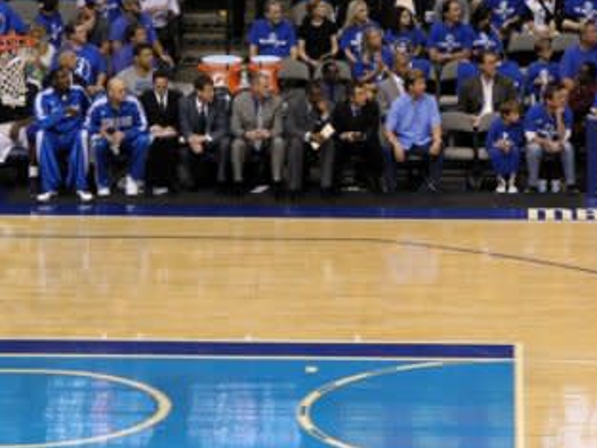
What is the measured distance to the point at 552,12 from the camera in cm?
3079

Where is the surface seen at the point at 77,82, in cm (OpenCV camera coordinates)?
(-261, -167, 2924)

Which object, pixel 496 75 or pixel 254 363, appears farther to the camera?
pixel 496 75

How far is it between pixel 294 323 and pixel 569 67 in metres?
7.78

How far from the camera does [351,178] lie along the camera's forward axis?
29.6 m

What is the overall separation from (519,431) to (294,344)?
3180mm

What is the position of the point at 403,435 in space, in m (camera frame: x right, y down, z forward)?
(0.85, 1.71, 19.94)

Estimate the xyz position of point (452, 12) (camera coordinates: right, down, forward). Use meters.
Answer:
(1.88, -2.58, 30.21)

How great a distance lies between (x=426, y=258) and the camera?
85.0 feet

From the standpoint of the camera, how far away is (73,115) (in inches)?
1124

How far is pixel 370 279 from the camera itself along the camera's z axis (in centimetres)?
2495

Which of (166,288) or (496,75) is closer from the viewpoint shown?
(166,288)

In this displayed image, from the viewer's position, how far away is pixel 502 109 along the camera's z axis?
2861 cm

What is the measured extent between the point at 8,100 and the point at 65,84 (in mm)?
984

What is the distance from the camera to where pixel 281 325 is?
76.0 ft

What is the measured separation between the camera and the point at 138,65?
1168 inches

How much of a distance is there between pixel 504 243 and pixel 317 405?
6.36 meters

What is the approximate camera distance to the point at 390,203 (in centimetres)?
2882

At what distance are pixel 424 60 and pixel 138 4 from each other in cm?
367

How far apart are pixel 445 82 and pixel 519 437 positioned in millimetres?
10869
